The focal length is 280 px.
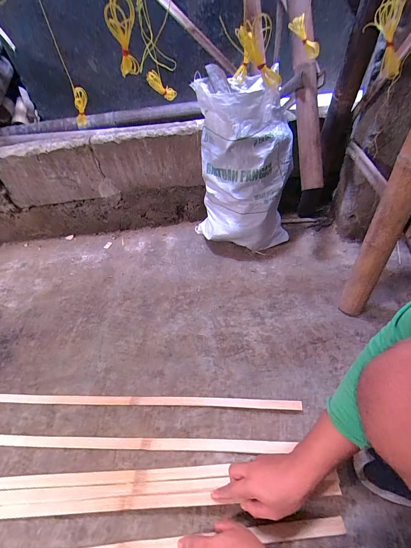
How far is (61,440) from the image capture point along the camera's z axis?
0.610m

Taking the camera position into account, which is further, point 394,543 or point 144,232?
point 144,232

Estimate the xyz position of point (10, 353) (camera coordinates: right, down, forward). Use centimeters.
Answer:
(-54.1, 22.1, 77.0)

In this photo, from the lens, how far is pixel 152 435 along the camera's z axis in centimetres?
59.5

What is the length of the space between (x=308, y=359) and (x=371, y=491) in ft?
0.836

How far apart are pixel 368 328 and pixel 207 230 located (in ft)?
1.762

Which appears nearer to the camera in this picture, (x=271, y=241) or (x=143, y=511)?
(x=143, y=511)

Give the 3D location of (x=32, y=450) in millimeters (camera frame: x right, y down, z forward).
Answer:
(-375, 383, 605)

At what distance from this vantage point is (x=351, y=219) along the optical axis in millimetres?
900

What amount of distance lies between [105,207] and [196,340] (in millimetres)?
594

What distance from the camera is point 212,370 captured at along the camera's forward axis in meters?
0.672

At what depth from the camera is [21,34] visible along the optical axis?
2.958ft

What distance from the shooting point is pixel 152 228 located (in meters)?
1.053

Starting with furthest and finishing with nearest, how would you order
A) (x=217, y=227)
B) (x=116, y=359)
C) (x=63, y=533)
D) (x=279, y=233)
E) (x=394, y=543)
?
(x=279, y=233) → (x=217, y=227) → (x=116, y=359) → (x=63, y=533) → (x=394, y=543)

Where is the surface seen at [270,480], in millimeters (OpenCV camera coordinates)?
(103, 326, 441)

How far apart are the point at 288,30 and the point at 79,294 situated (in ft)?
2.756

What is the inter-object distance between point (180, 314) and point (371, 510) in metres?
0.555

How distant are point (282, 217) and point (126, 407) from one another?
0.807 metres

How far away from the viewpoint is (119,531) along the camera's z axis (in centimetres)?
49.9

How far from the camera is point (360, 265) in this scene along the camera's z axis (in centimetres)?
63.0

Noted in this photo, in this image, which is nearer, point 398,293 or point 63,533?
point 63,533

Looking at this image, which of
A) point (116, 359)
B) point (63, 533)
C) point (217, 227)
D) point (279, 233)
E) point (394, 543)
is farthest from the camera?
point (279, 233)

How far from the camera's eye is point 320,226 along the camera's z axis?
990mm
